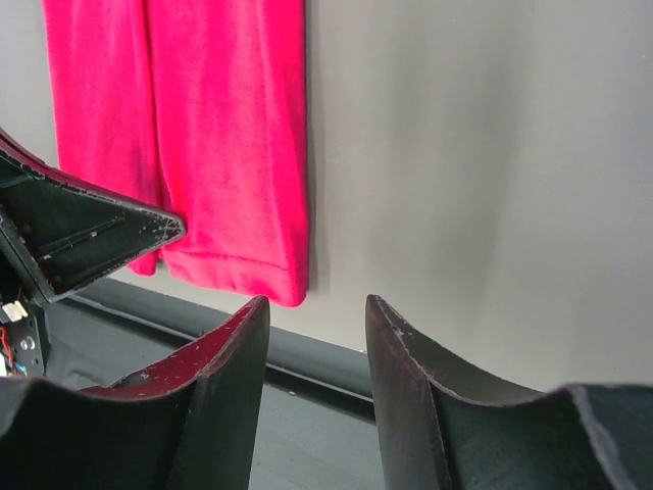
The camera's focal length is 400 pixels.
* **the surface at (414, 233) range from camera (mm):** 189
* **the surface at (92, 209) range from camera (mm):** 215
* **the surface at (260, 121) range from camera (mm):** 211
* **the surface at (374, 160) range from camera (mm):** 191
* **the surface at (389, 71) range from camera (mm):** 179
